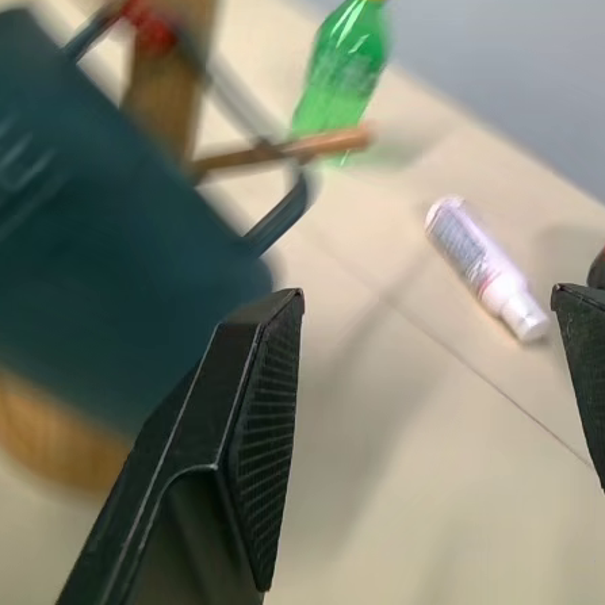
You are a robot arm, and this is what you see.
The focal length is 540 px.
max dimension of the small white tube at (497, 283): 132 mm.
